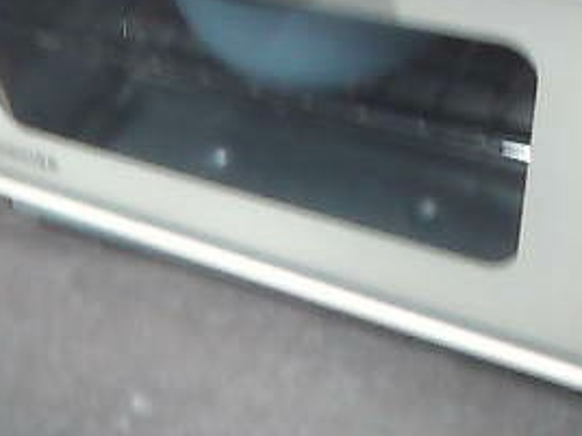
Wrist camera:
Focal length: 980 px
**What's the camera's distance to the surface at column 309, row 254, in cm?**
37.8 cm.

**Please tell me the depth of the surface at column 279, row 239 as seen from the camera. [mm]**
381 mm.

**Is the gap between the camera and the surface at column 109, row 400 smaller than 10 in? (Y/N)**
N.

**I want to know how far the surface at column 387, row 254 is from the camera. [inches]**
14.0 in.

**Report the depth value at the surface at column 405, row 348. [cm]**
40.0 cm.

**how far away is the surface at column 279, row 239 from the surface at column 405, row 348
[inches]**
2.8 in.

